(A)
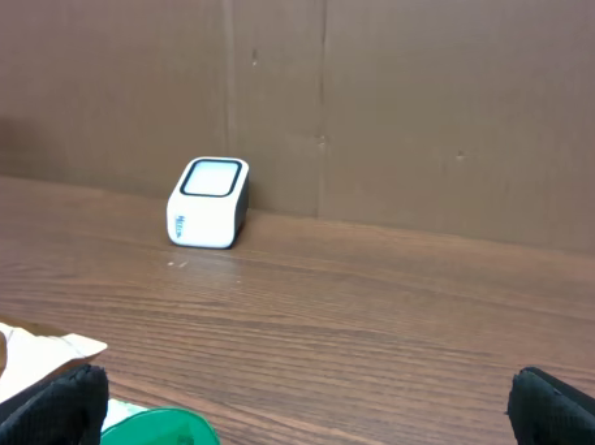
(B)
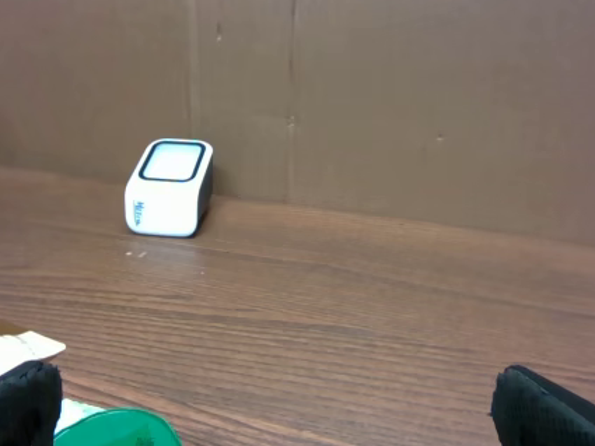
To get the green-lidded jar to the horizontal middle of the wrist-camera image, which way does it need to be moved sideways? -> right
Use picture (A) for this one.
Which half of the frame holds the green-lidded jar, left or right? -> left
